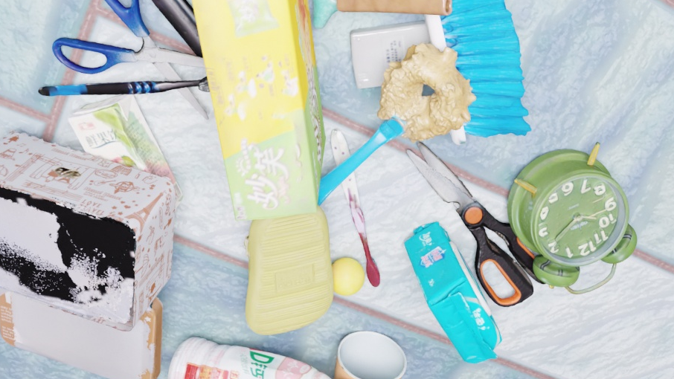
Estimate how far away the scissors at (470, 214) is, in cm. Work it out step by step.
Edges: (421, 142), (513, 305)
Real size across the view ≈ 20.0 cm
Size in pixels = √((513 − 421)² + (305 − 142)²) = 187 px
Focal length ≈ 680 px
Distance = focal length × real size ÷ size in pixels = 680 × 20.0 ÷ 187 = 72.7 cm
